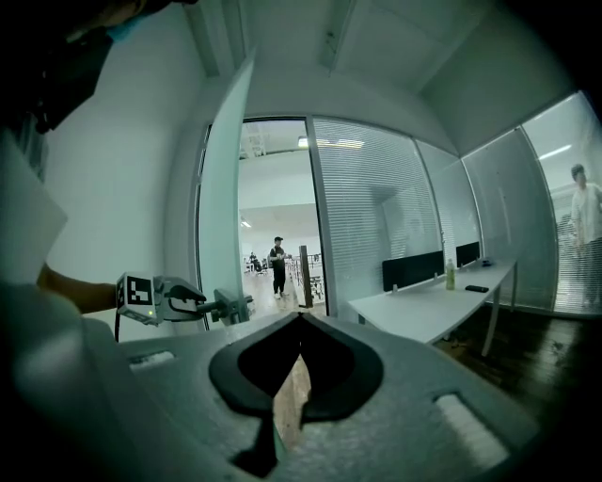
From the look of it, the point at x=198, y=182 is 87.8 centimetres from the camera.
The front-to-back separation from the point at x=409, y=168 back to the point at x=296, y=188 is 171.2 centimetres.
From the point at x=285, y=159 to the point at x=198, y=182 it is 248.8 centimetres.
The point at x=277, y=213 sits 309.2 centimetres from the camera.
The camera's distance to the point at x=429, y=284 comes out to 90.6 centimetres.
The point at x=345, y=246 sits 98.6 centimetres from the camera.
